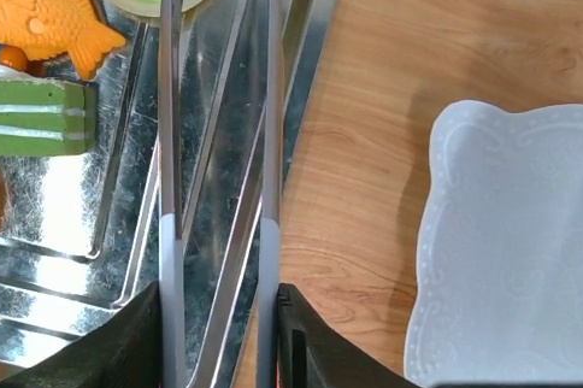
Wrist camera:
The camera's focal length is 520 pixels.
### If you read the photo like a line of English text, does the orange fish-shaped pastry come after or before the middle?
before

### If the gripper moved a little to the right in this view, would it get closer to the orange fish-shaped pastry?
no

